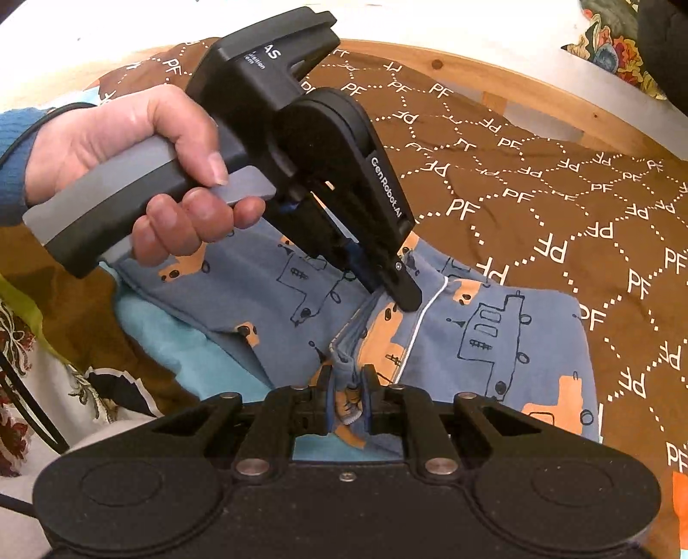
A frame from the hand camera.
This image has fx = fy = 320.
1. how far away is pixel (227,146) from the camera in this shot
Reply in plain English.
It's roughly 0.140 m from the lens.
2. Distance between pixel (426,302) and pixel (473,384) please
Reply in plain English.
About 0.065 m apart.
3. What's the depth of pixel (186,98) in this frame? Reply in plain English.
It's roughly 0.117 m from the lens.
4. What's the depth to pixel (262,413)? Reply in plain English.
About 0.078 m.
